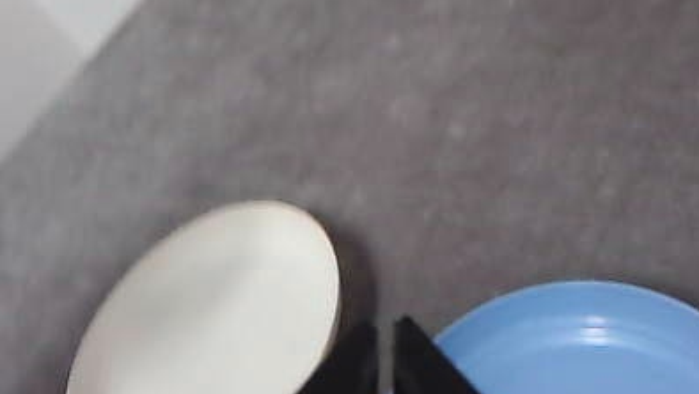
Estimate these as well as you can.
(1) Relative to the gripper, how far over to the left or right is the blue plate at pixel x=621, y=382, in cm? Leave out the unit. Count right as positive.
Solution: 11.5
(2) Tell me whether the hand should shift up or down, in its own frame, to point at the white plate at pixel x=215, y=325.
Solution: down
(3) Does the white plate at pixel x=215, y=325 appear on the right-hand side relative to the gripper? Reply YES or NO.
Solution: NO
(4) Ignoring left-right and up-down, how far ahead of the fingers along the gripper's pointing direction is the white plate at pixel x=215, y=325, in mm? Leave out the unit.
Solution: 349
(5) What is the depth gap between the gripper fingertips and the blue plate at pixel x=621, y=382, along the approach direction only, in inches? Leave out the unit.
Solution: 8.4
